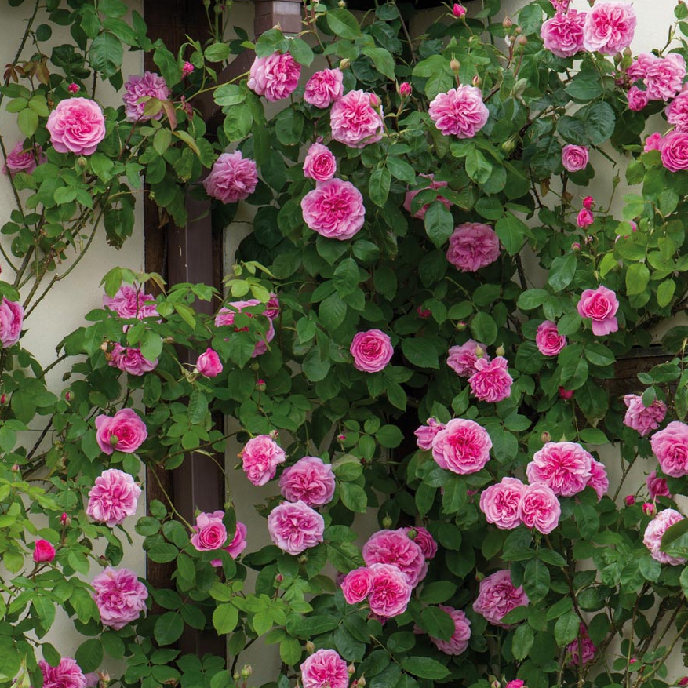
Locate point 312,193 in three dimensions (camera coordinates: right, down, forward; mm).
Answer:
(-88, -425, 7630)

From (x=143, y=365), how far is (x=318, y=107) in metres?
0.90

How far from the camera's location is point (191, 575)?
7.62 m

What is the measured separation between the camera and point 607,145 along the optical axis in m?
8.38

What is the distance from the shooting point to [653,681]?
7613mm

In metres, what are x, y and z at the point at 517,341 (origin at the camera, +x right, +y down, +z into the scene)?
(0.54, -0.01, 8.40)

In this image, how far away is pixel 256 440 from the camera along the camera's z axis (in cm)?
759

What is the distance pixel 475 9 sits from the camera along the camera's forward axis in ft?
29.8

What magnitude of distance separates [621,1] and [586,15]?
57cm

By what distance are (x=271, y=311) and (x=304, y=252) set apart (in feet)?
0.67

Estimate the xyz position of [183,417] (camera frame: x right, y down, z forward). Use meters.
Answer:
(-0.46, 0.21, 7.74)

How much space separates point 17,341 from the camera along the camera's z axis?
7658 mm

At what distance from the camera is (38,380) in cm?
770

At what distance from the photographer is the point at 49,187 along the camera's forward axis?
760cm

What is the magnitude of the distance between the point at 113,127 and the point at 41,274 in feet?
1.55

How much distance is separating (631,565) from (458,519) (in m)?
0.70

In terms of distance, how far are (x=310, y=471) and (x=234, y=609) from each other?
49cm

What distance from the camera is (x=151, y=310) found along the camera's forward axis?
7.80 meters
